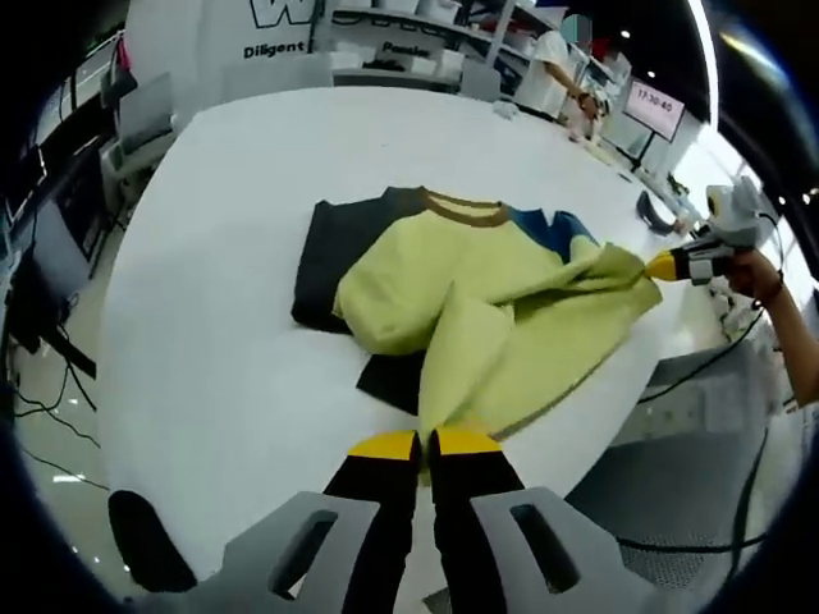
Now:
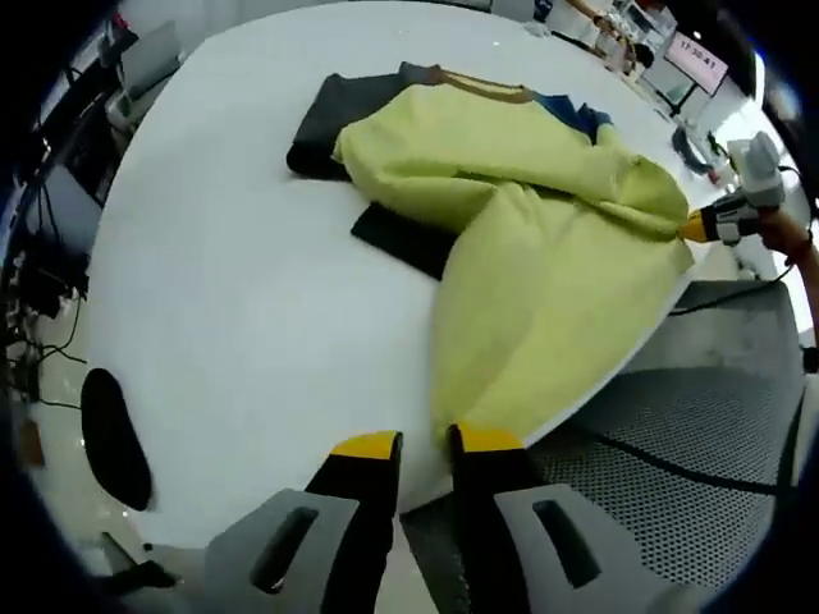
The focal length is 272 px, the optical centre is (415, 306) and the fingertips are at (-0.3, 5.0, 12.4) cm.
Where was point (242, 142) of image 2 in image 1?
[239, 274]
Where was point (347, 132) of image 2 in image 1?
[344, 285]
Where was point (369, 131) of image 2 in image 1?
[364, 281]
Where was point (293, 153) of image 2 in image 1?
[296, 309]
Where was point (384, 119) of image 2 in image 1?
[376, 265]
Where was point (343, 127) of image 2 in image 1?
[340, 279]
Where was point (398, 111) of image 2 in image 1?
[388, 254]
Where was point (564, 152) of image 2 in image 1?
[540, 274]
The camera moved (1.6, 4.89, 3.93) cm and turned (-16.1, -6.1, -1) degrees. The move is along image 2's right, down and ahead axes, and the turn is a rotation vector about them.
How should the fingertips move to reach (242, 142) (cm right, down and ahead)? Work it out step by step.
Same point in image 1: (239, 274)
Lens distortion: too large to triangulate
Estimated depth ~ 16.7 cm
Right of the camera ~ -14.9 cm
Down from the camera ~ -14.2 cm
Offset = (right, down, depth) - fingertips = (-14.9, -14.2, 16.7) - (-0.3, 5.0, 12.4) = (-14.6, -19.2, 4.3) cm
Would closing now pinch that exact spot? no
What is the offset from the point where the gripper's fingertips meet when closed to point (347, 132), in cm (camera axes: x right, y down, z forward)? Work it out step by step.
Same point in image 1: (344, 285)
Lens distortion: too large to triangulate
Estimated depth ~ 15.8 cm
Right of the camera ~ -4.8 cm
Down from the camera ~ -12.2 cm
Offset = (right, down, depth) - fingertips = (-4.8, -12.2, 15.8) - (-0.3, 5.0, 12.4) = (-4.5, -17.2, 3.4) cm
Would closing now pinch that exact spot? no
